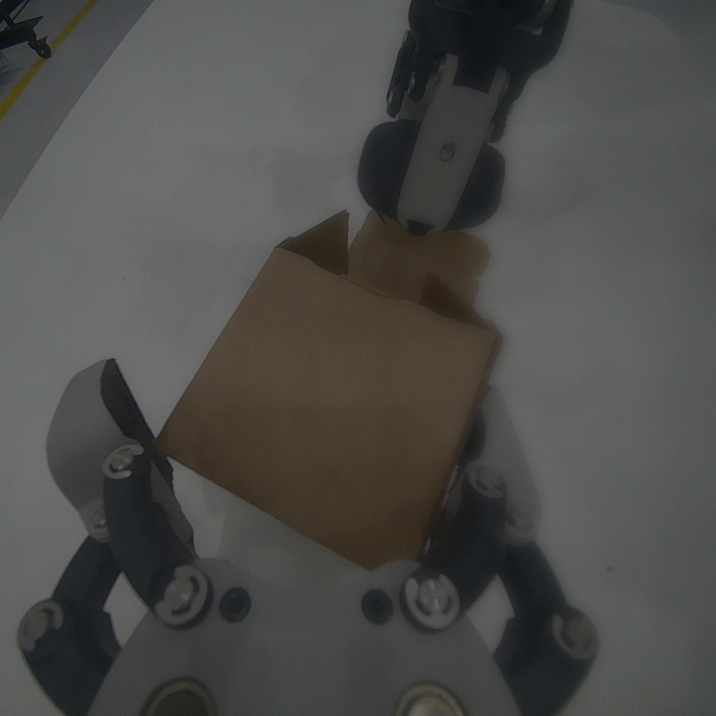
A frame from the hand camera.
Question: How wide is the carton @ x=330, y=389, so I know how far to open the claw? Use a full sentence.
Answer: Side to side, the width of the carton @ x=330, y=389 is about 8.0 centimeters.

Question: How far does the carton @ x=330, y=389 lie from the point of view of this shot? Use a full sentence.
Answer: The distance between the camera and the carton @ x=330, y=389 comes out to 9.6 centimeters.

